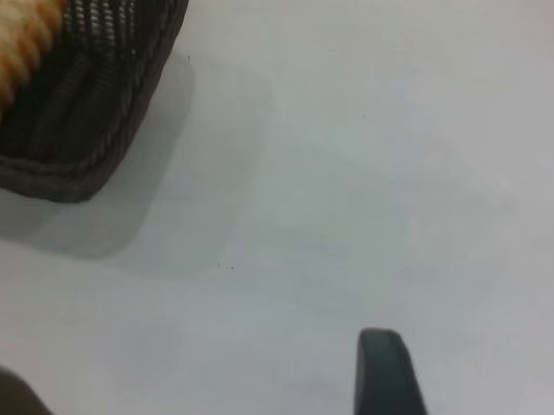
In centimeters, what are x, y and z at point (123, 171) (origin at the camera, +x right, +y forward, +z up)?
(-11.7, 48.5, 2.7)

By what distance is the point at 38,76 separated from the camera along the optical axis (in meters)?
0.501

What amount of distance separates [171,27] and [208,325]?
205mm

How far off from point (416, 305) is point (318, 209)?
0.100 meters

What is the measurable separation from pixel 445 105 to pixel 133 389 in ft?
1.118

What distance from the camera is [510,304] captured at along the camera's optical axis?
0.471 metres

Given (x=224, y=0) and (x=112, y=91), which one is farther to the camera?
(x=224, y=0)

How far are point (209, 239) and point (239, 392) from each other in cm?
11.2

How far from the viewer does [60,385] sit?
0.406 meters

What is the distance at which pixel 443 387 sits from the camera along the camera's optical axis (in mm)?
436

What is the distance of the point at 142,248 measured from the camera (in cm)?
45.6

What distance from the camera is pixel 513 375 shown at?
446 mm

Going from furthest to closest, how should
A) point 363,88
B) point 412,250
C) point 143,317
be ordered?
point 363,88
point 412,250
point 143,317

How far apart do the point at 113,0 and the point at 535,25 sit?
1.254ft

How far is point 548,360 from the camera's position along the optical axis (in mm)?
454

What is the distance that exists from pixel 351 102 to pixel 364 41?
70mm

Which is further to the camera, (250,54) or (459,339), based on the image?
(250,54)

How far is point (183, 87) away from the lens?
1.733ft

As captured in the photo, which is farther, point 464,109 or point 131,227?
point 464,109

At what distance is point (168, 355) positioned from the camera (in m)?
0.423

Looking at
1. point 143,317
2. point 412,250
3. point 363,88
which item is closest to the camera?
point 143,317

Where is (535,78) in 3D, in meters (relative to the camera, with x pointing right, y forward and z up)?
(0.226, 0.578, 0.113)

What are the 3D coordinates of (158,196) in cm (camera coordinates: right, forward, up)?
(-8.9, 47.8, 0.8)
